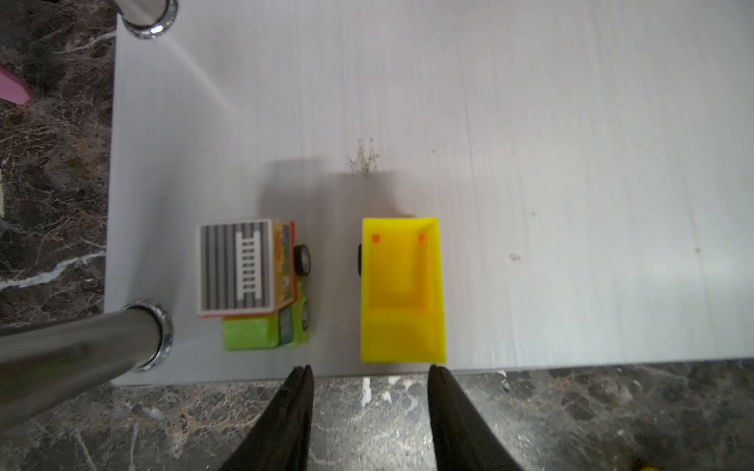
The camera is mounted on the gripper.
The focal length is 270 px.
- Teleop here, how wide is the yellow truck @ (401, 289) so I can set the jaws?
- 2.6cm
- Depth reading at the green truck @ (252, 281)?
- 8.5cm
